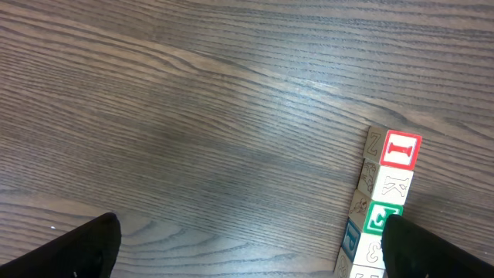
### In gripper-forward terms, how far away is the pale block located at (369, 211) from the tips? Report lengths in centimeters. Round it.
9 cm

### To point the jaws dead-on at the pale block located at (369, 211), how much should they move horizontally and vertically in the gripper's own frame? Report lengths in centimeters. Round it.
10 cm to the right / 8 cm down

